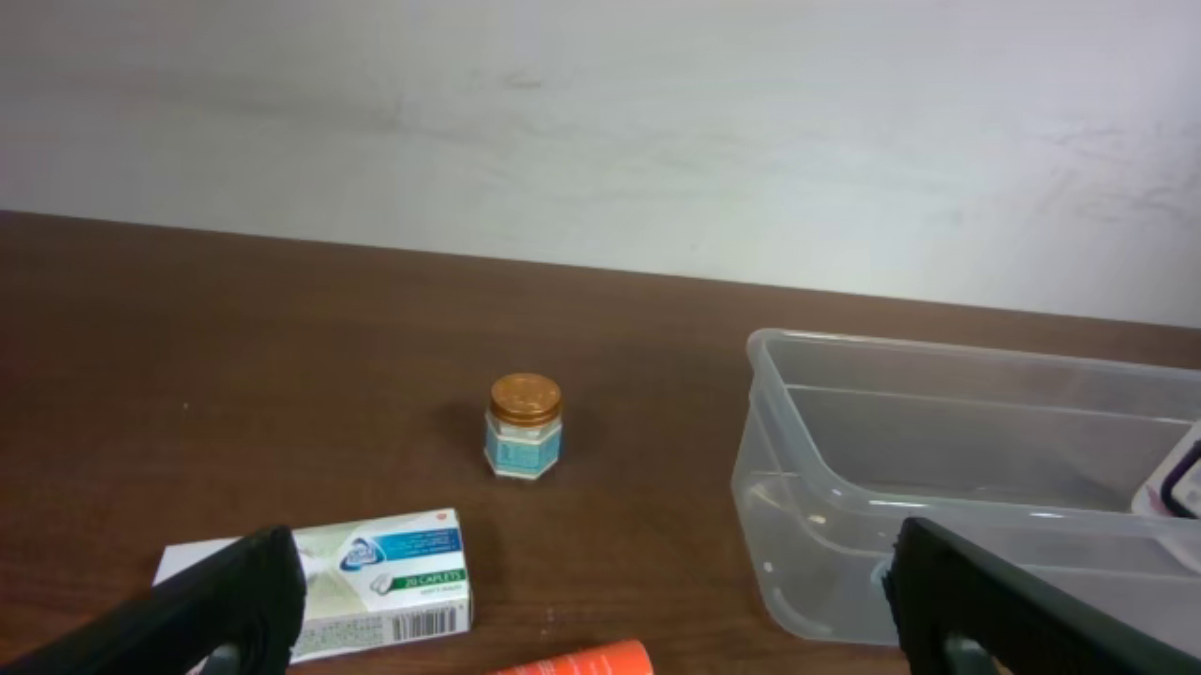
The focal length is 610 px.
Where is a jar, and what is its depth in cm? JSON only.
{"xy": [528, 396], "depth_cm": 33.8}
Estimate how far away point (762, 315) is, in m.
0.59
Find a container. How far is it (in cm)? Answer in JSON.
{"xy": [1006, 443], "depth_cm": 37.0}
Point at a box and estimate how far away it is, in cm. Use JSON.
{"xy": [385, 563], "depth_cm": 26.1}
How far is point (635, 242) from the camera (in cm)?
62.9
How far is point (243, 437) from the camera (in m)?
0.36
